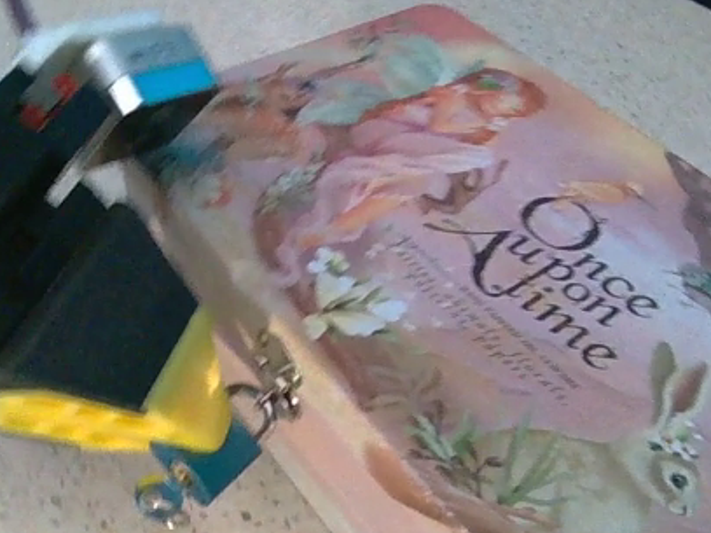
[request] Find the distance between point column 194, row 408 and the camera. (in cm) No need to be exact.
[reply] 18 cm.
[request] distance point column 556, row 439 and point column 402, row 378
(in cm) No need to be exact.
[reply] 4 cm.
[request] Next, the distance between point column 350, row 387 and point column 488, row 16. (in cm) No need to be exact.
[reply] 40 cm.
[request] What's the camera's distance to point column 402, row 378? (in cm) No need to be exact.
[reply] 19 cm.
